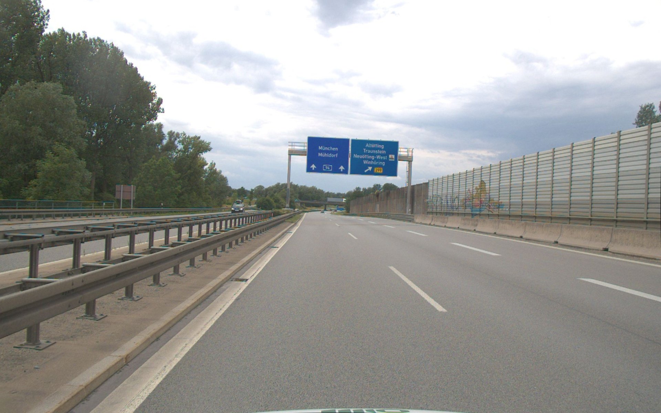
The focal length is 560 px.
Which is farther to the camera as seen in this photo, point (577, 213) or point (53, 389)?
point (577, 213)

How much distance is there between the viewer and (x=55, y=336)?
5709 mm

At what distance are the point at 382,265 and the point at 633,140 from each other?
40.0 ft

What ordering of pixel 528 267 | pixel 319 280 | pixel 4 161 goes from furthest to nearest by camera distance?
pixel 4 161
pixel 528 267
pixel 319 280

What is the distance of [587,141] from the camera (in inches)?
960

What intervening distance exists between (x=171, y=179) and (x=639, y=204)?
6653cm

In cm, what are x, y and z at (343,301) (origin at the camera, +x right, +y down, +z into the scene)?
(12, 154, 912)

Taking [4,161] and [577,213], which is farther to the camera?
[4,161]

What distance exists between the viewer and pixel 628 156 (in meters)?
21.0

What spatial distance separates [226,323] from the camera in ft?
23.9

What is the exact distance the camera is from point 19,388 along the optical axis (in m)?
4.23

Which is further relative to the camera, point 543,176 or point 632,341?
point 543,176

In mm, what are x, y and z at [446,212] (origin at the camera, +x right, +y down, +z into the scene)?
(9810, 754, 49427)

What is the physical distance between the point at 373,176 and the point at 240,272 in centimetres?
5694

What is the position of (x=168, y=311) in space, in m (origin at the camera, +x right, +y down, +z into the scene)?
(-2.26, 1.39, 7.47)

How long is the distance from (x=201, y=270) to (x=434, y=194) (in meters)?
45.0

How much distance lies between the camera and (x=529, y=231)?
26.9 meters

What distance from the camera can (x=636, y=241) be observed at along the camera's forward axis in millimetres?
17963

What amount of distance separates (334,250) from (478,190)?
76.2 feet

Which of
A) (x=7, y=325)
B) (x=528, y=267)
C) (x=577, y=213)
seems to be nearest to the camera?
(x=7, y=325)

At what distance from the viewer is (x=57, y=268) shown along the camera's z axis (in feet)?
30.8

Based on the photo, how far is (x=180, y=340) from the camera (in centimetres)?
637

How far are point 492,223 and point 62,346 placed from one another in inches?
1171
